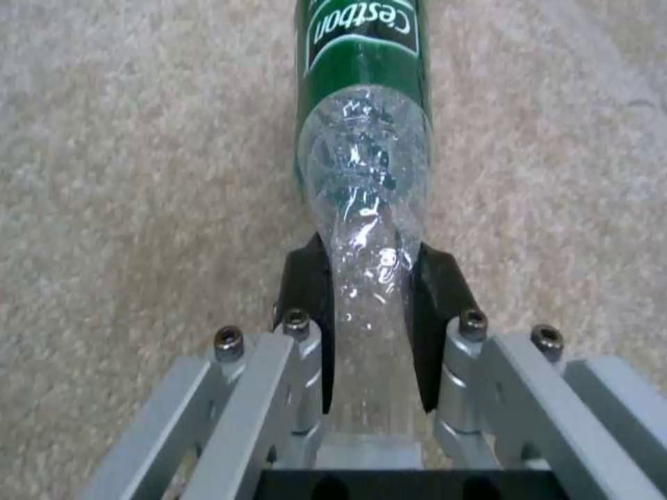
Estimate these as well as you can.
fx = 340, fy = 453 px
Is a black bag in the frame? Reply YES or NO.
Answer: NO
Can you see whether the surface at (55,441) or the surface at (580,326) is farther from the camera?
Answer: surface at (580,326)
Give me the depth of the surface at (82,31). [centimetres] Round it. Leave out the unit.
Answer: 17
distance camera the bottle
[centimetres] Round it. Leave out the unit. (Use "NOT_FOUND" if it's out of view.)
Answer: 11
